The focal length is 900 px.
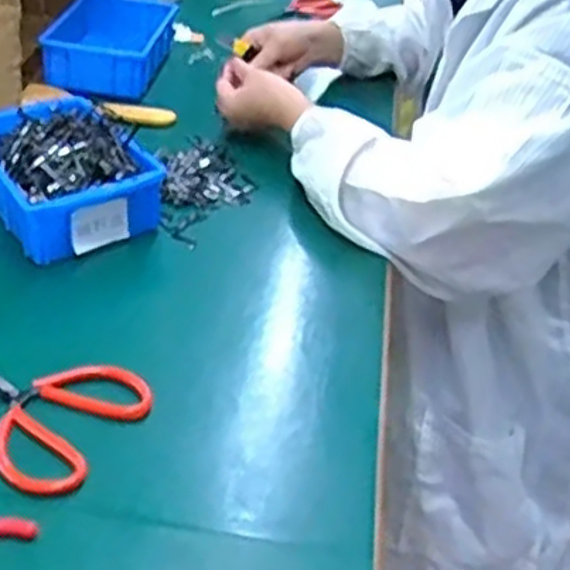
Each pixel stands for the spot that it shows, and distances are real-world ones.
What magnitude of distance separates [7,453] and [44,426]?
32 mm

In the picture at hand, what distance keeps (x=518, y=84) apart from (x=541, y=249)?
0.495 ft

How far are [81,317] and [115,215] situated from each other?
0.359 feet

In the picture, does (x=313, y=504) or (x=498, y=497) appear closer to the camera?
(x=313, y=504)

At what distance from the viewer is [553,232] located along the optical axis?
0.788m

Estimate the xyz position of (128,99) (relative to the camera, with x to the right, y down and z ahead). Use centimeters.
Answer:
(-19.4, -22.9, 108.5)

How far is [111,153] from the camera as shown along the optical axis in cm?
80.1

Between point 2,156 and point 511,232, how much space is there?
1.543ft

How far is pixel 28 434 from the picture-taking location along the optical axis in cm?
61.4

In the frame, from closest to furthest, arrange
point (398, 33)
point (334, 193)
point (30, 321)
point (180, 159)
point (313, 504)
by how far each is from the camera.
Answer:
point (313, 504) < point (30, 321) < point (334, 193) < point (180, 159) < point (398, 33)

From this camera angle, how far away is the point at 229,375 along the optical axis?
69.0 cm

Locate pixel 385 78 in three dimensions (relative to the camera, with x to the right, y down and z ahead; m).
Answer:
(0.132, -0.271, 1.163)

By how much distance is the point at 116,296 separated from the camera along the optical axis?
76.8 centimetres

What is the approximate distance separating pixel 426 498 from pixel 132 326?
40.3 cm

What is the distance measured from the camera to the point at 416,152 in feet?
2.775

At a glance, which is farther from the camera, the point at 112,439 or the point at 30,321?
the point at 30,321

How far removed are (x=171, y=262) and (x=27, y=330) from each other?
150 millimetres

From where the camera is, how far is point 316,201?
85.2 centimetres

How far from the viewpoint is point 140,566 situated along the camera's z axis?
550 millimetres

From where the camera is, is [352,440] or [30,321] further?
[30,321]

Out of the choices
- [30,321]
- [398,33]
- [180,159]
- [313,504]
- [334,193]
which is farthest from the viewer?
[398,33]

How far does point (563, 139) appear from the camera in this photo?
71.0 cm

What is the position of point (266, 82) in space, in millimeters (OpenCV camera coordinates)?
(-19, -219, 957)
